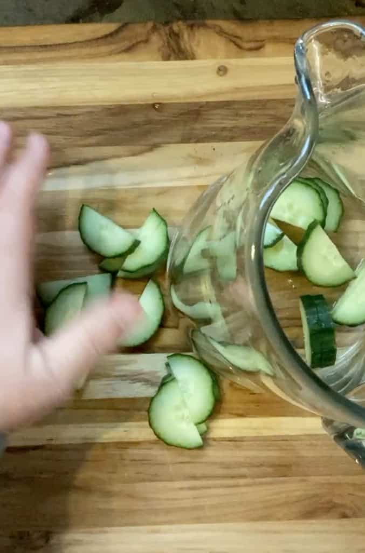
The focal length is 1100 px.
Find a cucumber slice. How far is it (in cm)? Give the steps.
Pixel: (58, 285)
Opposite edges: (36, 292), (111, 283)
Apparent size = sqrt((111 - 36)^2 + (292 - 283)^2) = 76 px
Physical size: about 4.3 cm
Depth = focal length * physical size / apparent size = 1100 * 4.3 / 76 = 62.2 cm
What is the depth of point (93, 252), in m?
0.64
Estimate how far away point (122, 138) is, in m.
0.65
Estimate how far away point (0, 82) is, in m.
0.64
